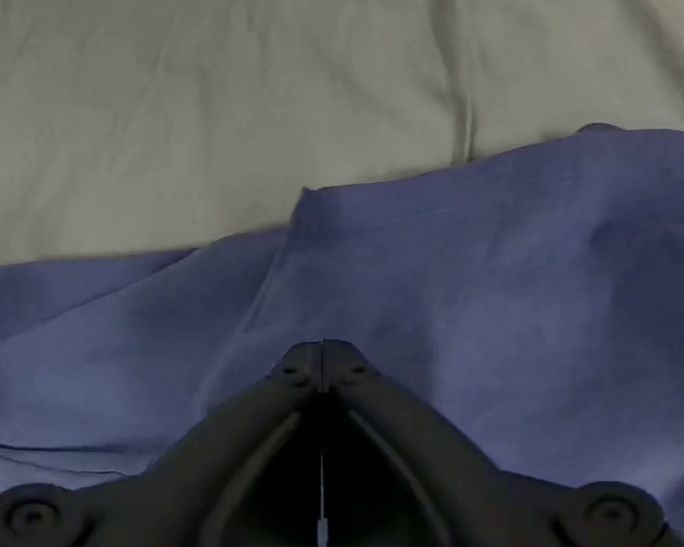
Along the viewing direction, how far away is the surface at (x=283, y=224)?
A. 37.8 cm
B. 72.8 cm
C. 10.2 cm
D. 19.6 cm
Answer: D
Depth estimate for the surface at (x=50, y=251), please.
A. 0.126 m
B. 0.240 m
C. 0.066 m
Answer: B
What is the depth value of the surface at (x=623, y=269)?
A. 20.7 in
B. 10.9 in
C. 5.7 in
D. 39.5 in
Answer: C
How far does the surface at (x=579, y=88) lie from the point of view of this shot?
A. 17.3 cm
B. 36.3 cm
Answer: A
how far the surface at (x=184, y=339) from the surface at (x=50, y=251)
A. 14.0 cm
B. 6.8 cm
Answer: A
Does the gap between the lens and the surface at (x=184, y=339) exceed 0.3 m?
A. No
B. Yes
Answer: A
